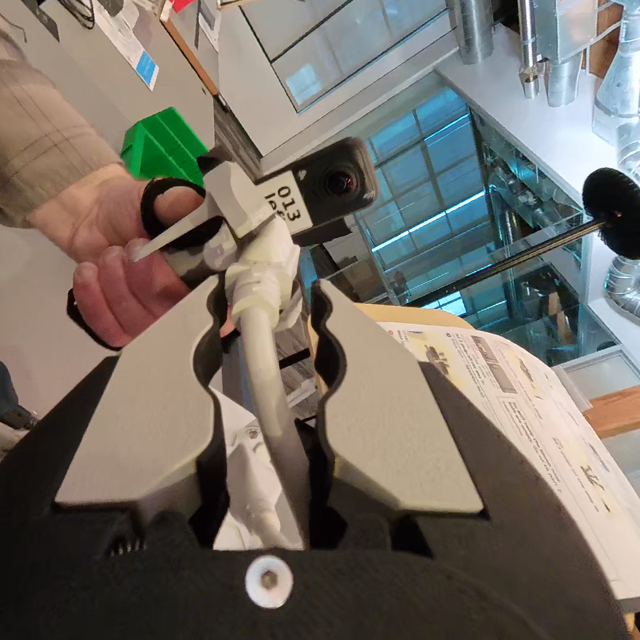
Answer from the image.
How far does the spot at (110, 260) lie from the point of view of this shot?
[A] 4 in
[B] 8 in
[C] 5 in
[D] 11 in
B
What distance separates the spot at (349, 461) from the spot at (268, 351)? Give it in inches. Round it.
2 in
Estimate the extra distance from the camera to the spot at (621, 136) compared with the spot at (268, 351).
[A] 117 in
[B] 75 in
A
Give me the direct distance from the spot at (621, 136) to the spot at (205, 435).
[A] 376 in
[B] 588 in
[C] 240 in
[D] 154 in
D
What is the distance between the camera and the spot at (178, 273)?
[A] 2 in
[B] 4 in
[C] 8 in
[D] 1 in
C
